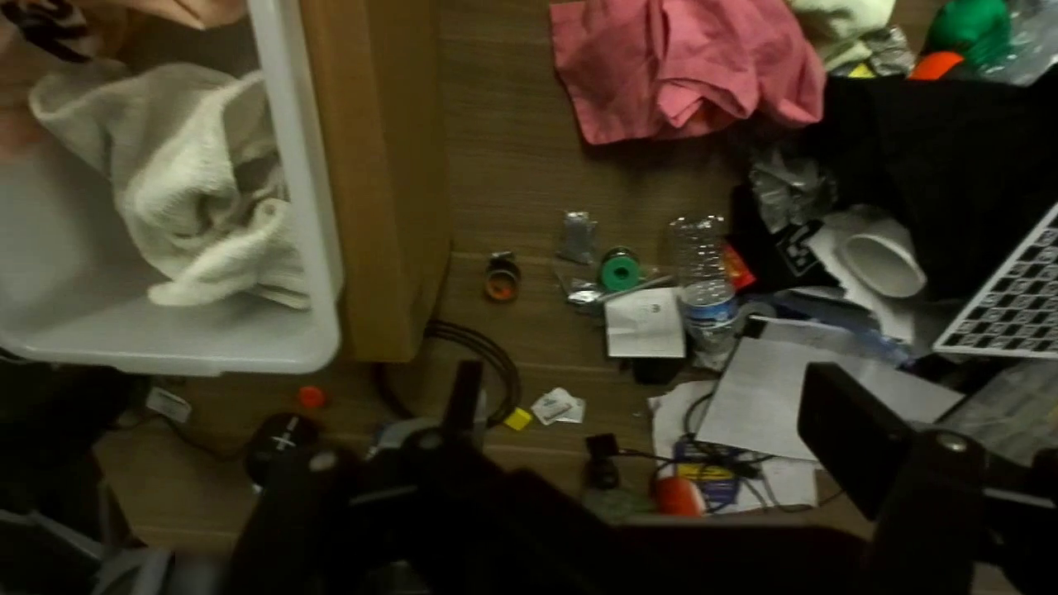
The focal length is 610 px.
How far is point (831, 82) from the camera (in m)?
0.603
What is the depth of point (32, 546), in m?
2.343
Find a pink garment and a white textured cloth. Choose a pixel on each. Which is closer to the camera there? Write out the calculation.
Pink garment: pixel (670, 64), depth: about 55.5 cm
White textured cloth: pixel (229, 249), depth: about 41.0 cm
Depths: 41.0 < 55.5
Answer: white textured cloth
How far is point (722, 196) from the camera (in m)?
0.732
